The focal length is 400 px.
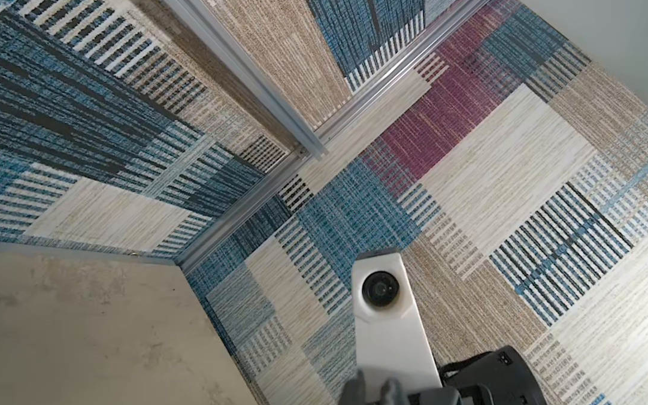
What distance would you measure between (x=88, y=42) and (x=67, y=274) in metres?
0.32

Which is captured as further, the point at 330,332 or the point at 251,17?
the point at 330,332

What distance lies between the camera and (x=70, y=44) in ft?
1.53

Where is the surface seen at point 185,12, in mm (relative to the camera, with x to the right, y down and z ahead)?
(-143, -189, 437)

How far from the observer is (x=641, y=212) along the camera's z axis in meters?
0.69

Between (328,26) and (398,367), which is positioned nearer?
(398,367)

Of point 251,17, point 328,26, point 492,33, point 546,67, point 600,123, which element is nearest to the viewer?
point 251,17

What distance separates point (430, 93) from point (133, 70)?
0.58m

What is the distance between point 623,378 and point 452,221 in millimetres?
393

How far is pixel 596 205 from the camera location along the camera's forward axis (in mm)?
718

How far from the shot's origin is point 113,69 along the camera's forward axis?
0.52 m

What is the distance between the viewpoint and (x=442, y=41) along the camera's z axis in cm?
88.0

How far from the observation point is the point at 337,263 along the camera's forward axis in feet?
2.85

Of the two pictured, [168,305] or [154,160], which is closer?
[154,160]

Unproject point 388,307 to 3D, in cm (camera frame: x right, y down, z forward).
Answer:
(3.9, 5.7, 23.9)

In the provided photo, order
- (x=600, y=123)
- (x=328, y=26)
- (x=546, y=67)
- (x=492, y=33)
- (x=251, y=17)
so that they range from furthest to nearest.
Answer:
(x=492, y=33)
(x=546, y=67)
(x=600, y=123)
(x=328, y=26)
(x=251, y=17)

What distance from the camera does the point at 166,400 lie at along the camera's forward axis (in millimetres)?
628

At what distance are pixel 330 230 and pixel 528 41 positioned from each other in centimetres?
58.7

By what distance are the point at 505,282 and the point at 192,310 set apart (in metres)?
0.60

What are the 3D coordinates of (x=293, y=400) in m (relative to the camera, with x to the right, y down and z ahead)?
(-0.054, 0.367, 0.850)

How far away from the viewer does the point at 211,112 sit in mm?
675

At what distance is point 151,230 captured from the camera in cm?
81.7

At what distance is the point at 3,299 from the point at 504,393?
0.55m
